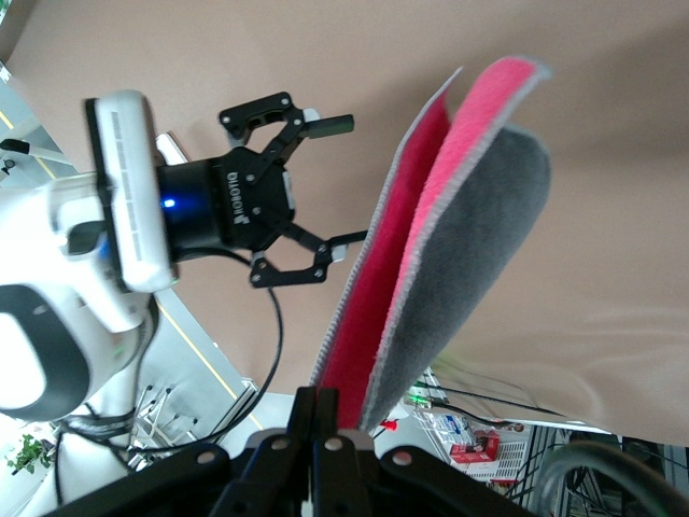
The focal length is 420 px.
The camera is 0.564 metres above the work surface.
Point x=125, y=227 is 0.442 metres above the work surface.
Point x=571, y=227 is 0.000 metres above the work surface.
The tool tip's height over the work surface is 0.495 metres.
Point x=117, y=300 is 0.464 metres above the work surface.
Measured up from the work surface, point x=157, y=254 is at 0.439 metres.
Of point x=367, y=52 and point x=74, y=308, point x=367, y=52 is lower.
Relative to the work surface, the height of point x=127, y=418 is 0.486 metres.
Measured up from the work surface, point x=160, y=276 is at 0.446 metres.
